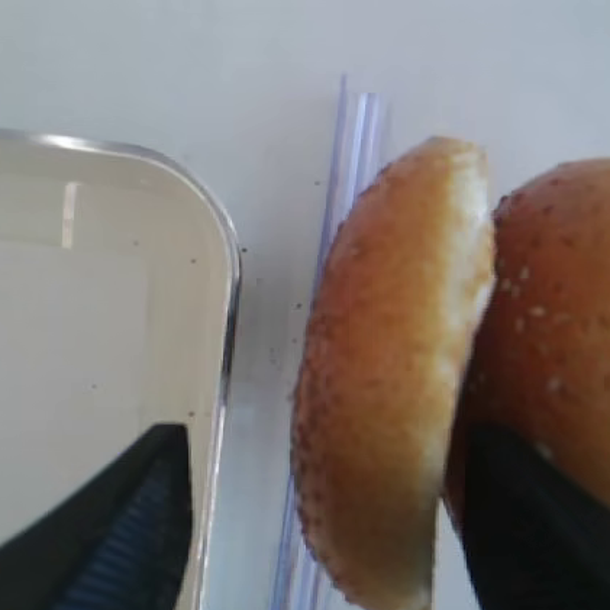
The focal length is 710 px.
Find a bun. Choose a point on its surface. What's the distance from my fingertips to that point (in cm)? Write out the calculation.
Where the fingertips would meet: at (327, 470), depth: about 12.2 cm
Bun: at (407, 274), depth: about 10.2 cm
Forward = object depth - fingertip depth = 10.2 - 12.2 = -2.0 cm
Right of the fingertips: about 1.2 cm
Down from the fingertips: about -3.2 cm
Total distance = sqrt(forward^2 + right^2 + down^2) = sqrt((-2.0)^2 + 1.2^2 + (-3.2)^2) = 4.0 cm
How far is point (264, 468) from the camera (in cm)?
20.8
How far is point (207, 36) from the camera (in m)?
0.19
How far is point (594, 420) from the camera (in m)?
0.11
